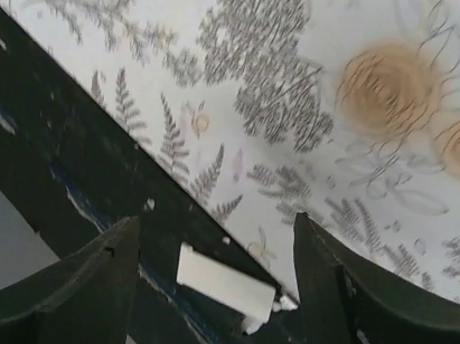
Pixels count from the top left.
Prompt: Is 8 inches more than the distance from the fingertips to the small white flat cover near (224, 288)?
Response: yes

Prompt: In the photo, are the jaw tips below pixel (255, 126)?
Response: yes

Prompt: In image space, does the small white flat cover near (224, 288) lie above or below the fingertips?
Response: below

